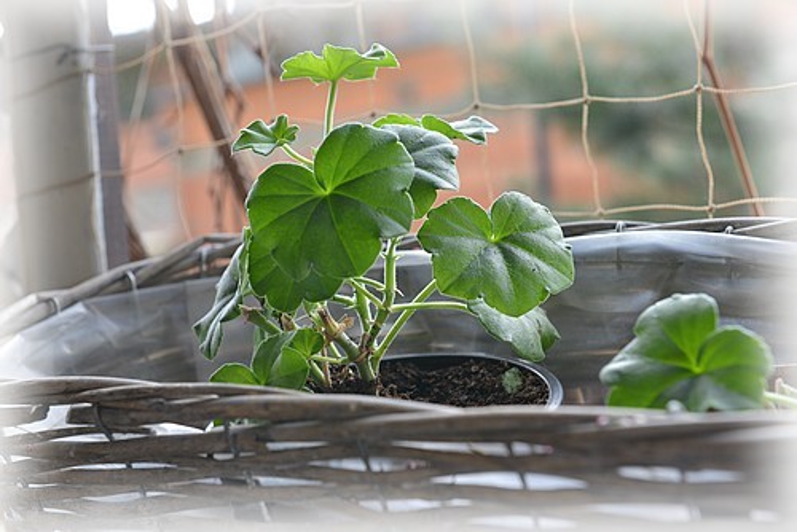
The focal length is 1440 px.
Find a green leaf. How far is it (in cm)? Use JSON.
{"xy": [689, 360], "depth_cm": 54.7}
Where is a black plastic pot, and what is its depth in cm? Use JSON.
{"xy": [485, 357], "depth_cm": 73.6}
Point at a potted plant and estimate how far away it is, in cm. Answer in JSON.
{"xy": [364, 239], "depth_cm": 60.7}
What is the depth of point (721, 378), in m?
0.536
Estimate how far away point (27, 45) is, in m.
0.927
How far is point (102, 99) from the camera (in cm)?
95.7
